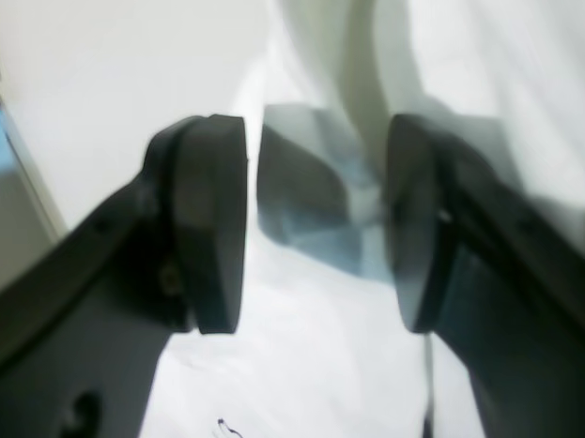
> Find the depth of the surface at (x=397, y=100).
11.1 centimeters
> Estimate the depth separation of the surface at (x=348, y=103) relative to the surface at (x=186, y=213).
2.8 centimeters
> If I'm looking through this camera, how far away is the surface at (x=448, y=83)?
10.5 centimeters
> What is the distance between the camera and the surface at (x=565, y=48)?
8.2 centimeters
